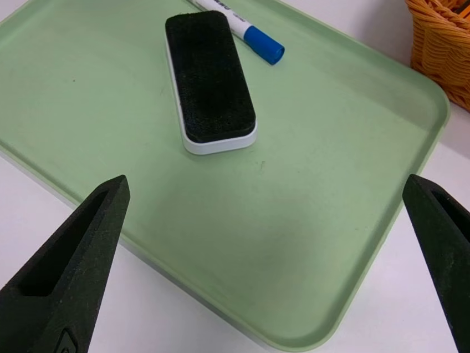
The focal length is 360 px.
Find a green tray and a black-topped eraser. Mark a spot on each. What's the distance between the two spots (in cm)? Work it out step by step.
Green tray: at (259, 221), depth: about 27.6 cm
Black-topped eraser: at (215, 106), depth: about 27.4 cm
Gap across the image: about 9.4 cm
Depth gap = 27.6 - 27.4 = 0.2 cm
Distance = sqrt(gap across the image^2 + depth gap^2) = sqrt(9.4^2 + 0.2^2) = 9.4 cm
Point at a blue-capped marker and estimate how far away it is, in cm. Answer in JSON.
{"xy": [269, 49], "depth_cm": 32.1}
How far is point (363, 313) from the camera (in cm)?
25.5
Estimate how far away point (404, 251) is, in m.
0.272
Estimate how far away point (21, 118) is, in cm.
30.2
